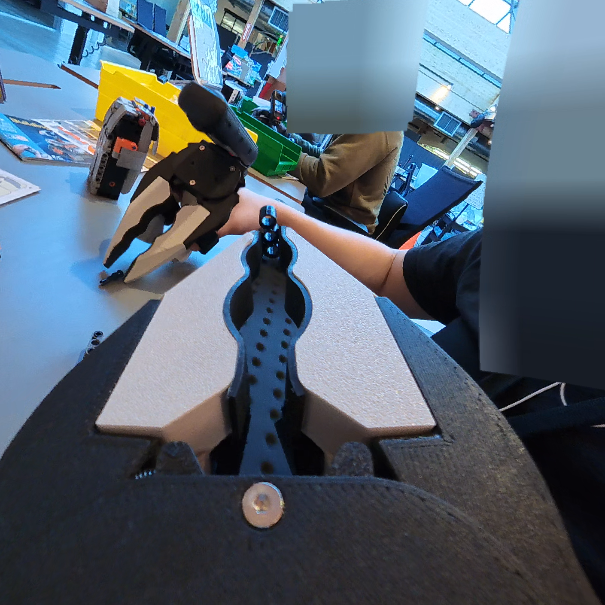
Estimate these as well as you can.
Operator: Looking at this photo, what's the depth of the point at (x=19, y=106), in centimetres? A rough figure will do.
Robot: 47 centimetres
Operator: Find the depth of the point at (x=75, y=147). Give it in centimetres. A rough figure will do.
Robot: 46 centimetres
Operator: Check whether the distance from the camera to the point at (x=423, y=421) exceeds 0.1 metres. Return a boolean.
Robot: False
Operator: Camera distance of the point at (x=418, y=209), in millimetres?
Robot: 1432 millimetres
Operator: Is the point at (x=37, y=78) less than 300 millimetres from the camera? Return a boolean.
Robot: False
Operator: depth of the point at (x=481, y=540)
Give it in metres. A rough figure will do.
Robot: 0.05 metres
